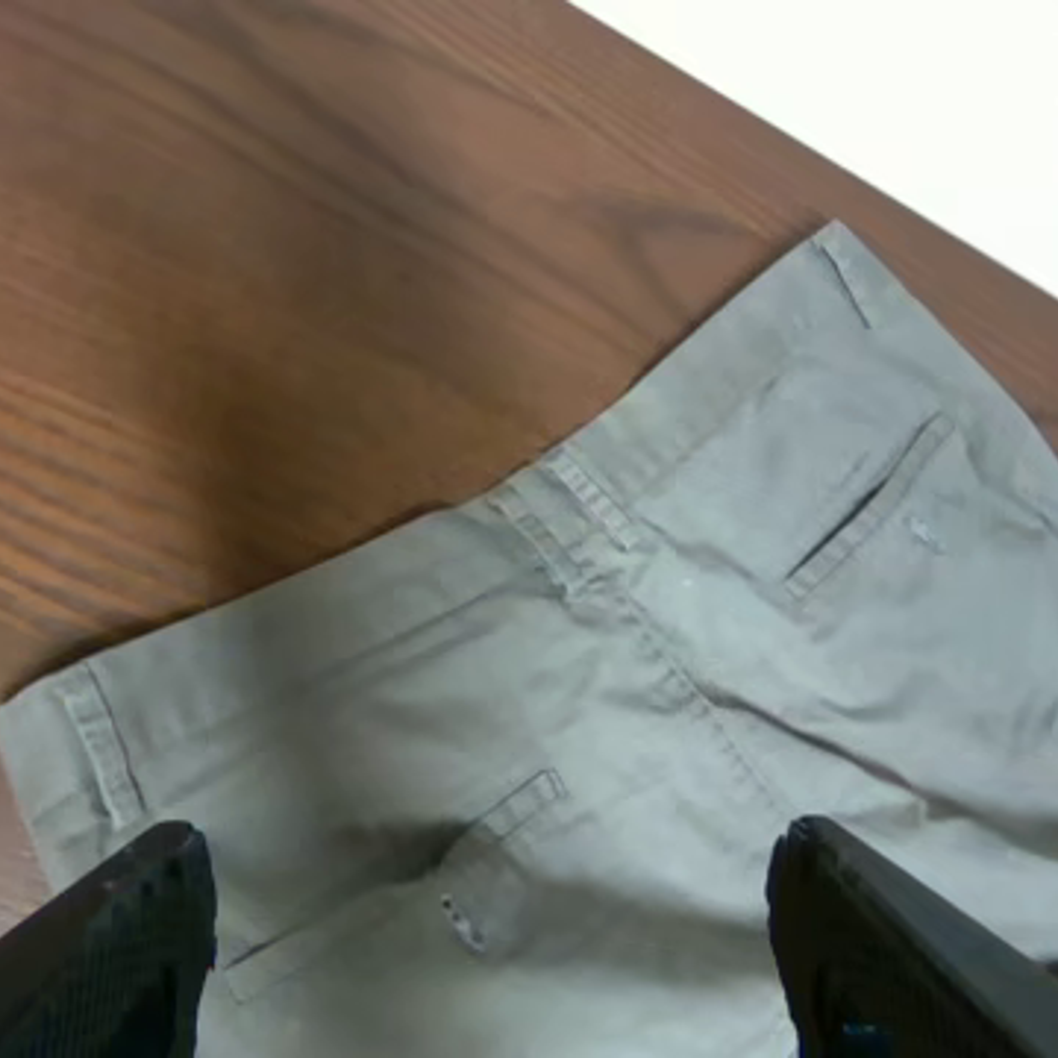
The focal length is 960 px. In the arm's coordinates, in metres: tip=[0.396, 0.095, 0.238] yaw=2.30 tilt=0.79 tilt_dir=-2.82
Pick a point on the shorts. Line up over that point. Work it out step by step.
Shorts: at (792, 606)
Spot straight below the gripper: (217, 804)
Error right in the picture: about 0.236 m
Error up in the picture: about 0.083 m
Picture right, in the arm's axes = (cos(yaw), sin(yaw)) = (cos(2.30), sin(2.30)) = (-0.666, 0.746)
Picture up, in the arm's axes = (-sin(yaw), cos(yaw)) = (-0.746, -0.666)
Move = error right * picture right + error up * picture up = 0.236 * (-0.666, 0.746) + 0.083 * (-0.746, -0.666) = (-0.219, 0.121) m
Target = tip + move = (0.396, 0.095) + (-0.219, 0.121) = (0.177, 0.216) m
Distance to move = sqrt((-0.219)^2 + 0.121^2) = 0.250 m
Lined up to begin with (within 0.02 m)? 0.250 >= 0.02, so no
